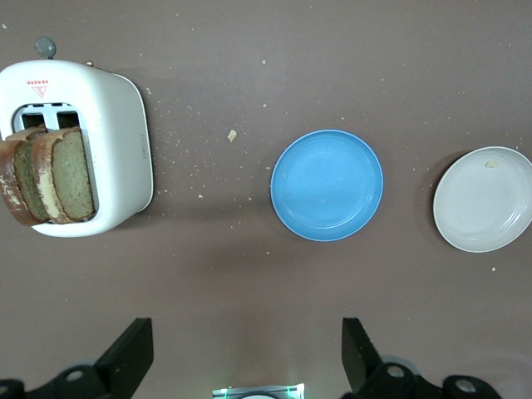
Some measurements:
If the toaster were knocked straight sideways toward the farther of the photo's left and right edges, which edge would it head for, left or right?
Right
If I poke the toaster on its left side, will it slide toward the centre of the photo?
Yes
